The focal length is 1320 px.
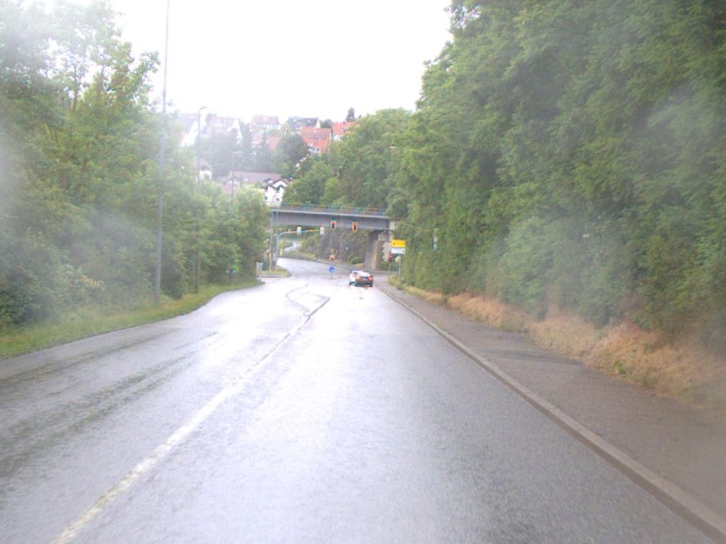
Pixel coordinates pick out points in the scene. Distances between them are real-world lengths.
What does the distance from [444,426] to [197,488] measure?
4438mm

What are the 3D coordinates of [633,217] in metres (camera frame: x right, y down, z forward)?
(5.24, -1.00, 25.43)

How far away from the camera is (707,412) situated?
15.6m

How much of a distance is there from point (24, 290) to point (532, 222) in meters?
15.2

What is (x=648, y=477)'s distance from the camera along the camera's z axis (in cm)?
984

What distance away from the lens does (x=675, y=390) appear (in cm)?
1836

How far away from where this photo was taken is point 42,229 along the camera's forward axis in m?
30.0

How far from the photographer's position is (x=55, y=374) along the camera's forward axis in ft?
60.4

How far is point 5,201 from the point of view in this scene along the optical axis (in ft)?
93.4

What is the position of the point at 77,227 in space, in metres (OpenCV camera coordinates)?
(-8.03, -1.19, 37.29)

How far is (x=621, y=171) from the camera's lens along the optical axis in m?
24.7

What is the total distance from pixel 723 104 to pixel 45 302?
17626 mm

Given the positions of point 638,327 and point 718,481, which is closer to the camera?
point 718,481

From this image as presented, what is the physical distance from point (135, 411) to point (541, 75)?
2377cm

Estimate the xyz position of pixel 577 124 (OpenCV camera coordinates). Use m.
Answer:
(4.51, -2.95, 27.59)

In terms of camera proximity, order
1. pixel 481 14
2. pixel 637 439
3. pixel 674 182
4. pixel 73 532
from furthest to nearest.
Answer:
1. pixel 481 14
2. pixel 674 182
3. pixel 637 439
4. pixel 73 532

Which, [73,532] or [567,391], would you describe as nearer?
[73,532]

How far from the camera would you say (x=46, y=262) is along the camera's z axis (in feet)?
103

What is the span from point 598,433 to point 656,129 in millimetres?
12236

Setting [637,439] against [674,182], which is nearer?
[637,439]

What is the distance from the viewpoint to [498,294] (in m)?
47.0

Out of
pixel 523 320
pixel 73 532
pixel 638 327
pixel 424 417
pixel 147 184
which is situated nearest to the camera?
pixel 73 532

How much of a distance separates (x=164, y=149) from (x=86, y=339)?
17.1 meters
